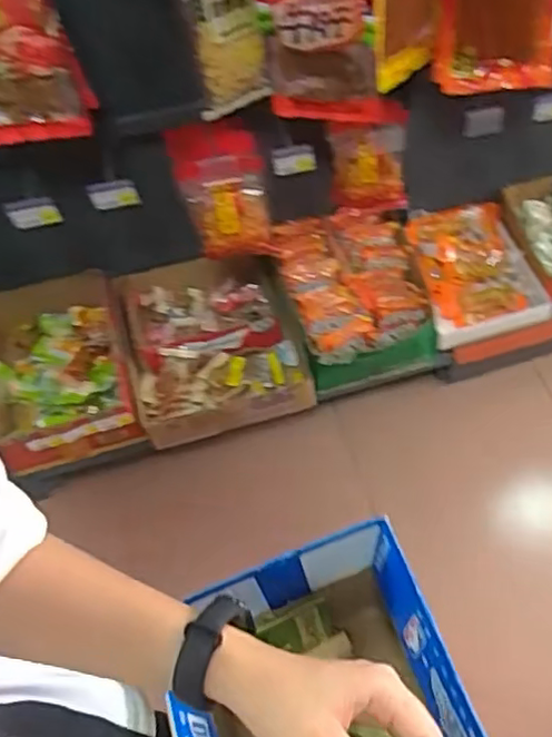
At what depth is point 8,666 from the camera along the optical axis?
0.496m

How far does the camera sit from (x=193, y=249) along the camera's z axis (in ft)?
4.724

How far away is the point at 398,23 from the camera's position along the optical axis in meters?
1.157

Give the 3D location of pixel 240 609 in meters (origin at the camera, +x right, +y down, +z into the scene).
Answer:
(-0.015, 0.136, 0.369)

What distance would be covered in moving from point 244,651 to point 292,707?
0.133ft

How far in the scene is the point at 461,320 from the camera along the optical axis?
1.402 metres

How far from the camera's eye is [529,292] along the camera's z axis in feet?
4.475

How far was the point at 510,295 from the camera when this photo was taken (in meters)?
1.388

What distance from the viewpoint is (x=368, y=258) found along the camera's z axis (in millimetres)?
1435

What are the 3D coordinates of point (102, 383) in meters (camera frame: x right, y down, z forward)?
(-0.300, 0.045, 1.376)

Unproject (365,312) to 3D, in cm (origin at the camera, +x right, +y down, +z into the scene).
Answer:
(19.2, -10.0, 132.3)

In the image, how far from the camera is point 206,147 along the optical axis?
1.267 m

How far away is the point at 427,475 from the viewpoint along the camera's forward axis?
2197 mm
